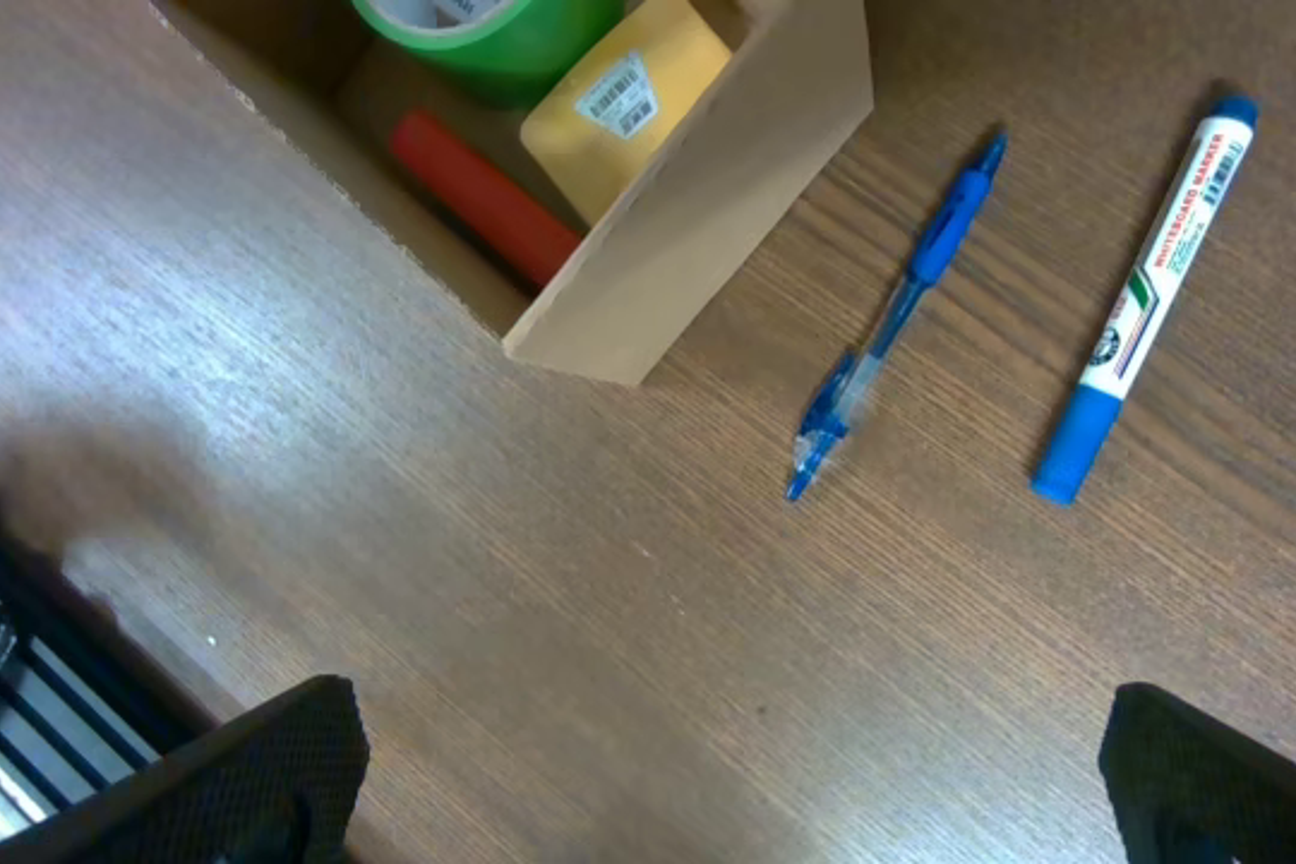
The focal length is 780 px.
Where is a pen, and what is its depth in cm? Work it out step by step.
Location: (843, 394)
Endpoints: (788, 487), (1000, 136)
Span in the image = √((1000 − 788)² + (487 − 136)²) = 410 px
Physical span ≈ 14.1 cm
Distance = focal length × physical span / span in the image = 780 × 14.1 / 410 = 26.8 cm
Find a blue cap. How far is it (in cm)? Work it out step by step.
Location: (1093, 409)
Endpoints: (1049, 497), (1102, 392)
Span in the image = √((1102 − 1049)² + (497 − 392)²) = 118 px
Physical span ≈ 3.8 cm
Distance = focal length × physical span / span in the image = 780 × 3.8 / 118 = 25.1 cm
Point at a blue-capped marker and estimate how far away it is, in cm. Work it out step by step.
Location: (1220, 142)
Endpoints: (1047, 498), (1243, 97)
Span in the image = √((1243 − 1047)² + (498 − 97)²) = 446 px
Physical span ≈ 14.0 cm
Distance = focal length × physical span / span in the image = 780 × 14.0 / 446 = 24.5 cm
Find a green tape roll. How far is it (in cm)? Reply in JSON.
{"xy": [507, 51], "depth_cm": 26.7}
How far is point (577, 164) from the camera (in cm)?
28.8
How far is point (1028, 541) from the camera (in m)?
0.266
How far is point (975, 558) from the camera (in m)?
0.269
